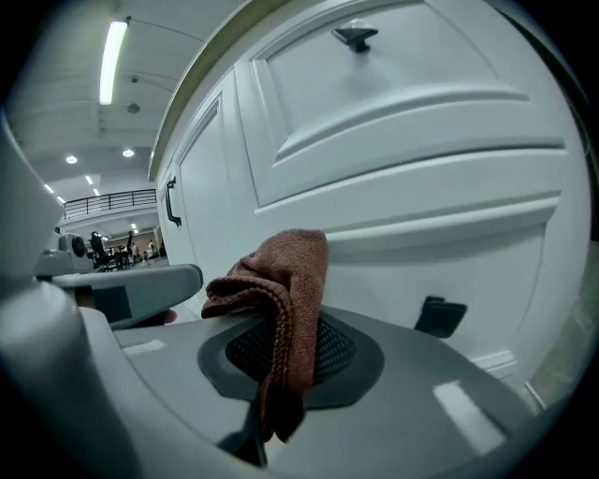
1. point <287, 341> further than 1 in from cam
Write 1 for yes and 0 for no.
1
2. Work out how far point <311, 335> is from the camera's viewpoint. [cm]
7.3 cm
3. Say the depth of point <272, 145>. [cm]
11.4 cm
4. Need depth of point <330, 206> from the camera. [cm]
9.5 cm
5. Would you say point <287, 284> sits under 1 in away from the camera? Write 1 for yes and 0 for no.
0
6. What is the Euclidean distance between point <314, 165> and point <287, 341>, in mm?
118 mm
